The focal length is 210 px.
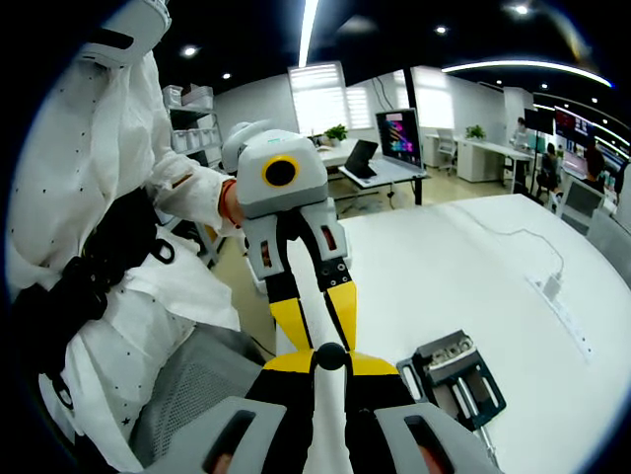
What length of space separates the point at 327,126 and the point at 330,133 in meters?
1.319

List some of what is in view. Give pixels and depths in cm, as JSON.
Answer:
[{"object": "dark rubber stopper", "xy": [331, 355], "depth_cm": 11.1}]

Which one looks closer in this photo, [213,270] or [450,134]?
[213,270]

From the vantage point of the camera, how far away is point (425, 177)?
2.252 ft

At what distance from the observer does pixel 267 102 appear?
10.812ft

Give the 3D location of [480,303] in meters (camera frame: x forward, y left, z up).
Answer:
(0.315, -0.303, -0.102)

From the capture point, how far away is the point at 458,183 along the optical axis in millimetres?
2785

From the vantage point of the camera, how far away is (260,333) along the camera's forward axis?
120.9 cm

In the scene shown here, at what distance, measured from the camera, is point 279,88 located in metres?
3.162

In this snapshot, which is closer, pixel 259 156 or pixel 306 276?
pixel 259 156

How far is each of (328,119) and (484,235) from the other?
4100mm

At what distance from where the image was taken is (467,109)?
3159mm

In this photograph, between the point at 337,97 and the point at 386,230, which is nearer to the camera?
the point at 386,230

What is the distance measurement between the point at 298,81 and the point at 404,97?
2197 mm

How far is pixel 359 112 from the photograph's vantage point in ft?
11.723

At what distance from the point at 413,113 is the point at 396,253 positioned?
0.500m

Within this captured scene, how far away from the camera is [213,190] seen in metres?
0.241

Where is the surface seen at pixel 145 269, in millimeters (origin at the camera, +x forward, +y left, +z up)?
(146, 171, -17)
